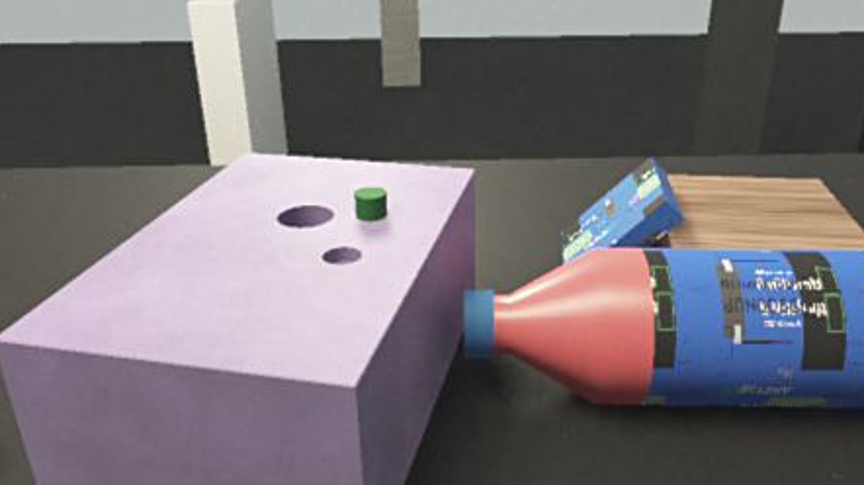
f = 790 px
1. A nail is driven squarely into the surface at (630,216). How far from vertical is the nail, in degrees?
roughly 46 degrees
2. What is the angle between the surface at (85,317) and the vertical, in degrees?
roughly 90 degrees
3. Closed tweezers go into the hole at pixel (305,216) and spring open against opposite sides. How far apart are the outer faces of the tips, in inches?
roughly 1.0 inches
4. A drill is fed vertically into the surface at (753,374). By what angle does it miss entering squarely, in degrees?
roughly 87 degrees
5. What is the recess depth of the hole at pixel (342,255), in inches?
roughly 0.3 inches
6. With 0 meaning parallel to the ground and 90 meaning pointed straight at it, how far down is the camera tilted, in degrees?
roughly 26 degrees
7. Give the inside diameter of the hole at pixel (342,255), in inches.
roughly 0.6 inches
